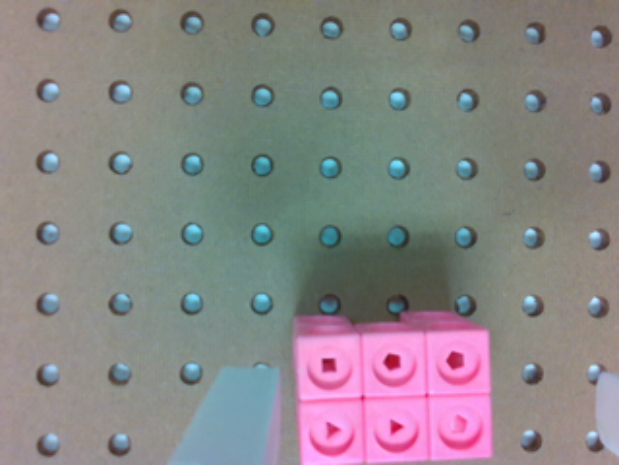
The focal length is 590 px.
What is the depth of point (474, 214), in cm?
22.2
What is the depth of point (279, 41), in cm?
21.7
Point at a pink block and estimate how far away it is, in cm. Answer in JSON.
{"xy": [397, 421], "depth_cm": 18.2}
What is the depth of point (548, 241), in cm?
22.4
